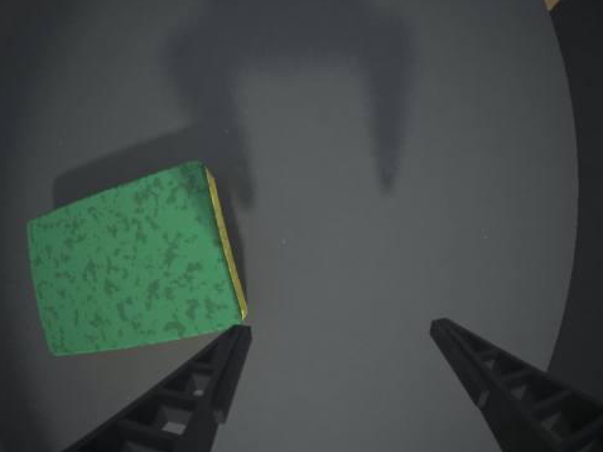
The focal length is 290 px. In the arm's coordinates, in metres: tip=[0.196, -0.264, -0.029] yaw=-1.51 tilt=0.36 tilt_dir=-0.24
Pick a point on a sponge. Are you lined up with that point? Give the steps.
Sponge: at (135, 264)
Going straight down, the gripper lands at: (322, 310)
Error right in the image ≈ -0.079 m
Error up in the image ≈ 0.020 m
Image right, in the arm's axes = (cos(yaw), sin(yaw)) = (cos(-1.51), sin(-1.51)) = (0.061, -0.998)
Image up, in the arm's axes = (-sin(yaw), cos(yaw)) = (0.998, 0.061)
Move = error right × image right + error up × image up = -0.079 × (0.061, -0.998) + 0.020 × (0.998, 0.061) = (0.015, 0.080) m
Goal = tip + move = (0.196, -0.264) + (0.015, 0.080) = (0.211, -0.184) m
Length of the move = √(0.015² + 0.080²) = 0.081 m
Lined up (within 0.02 m)? 0.081 ≥ 0.02, so no
